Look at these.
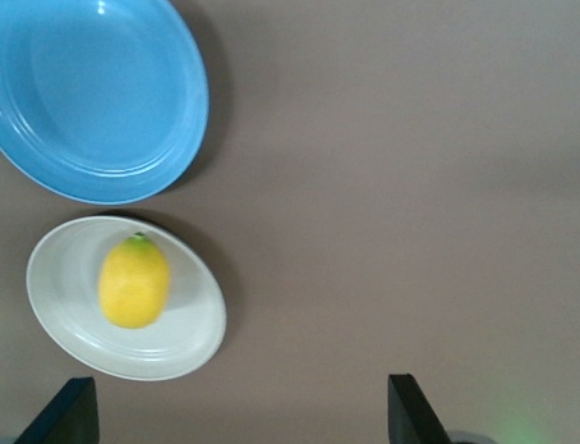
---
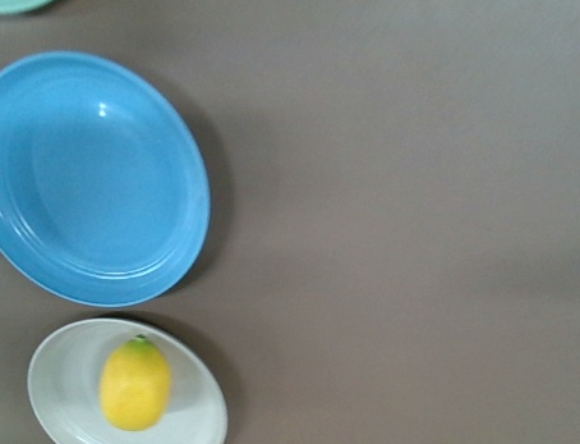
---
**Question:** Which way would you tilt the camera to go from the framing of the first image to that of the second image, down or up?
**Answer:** up

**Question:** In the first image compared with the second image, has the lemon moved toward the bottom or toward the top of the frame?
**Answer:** toward the top

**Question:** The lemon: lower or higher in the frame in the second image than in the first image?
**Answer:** lower

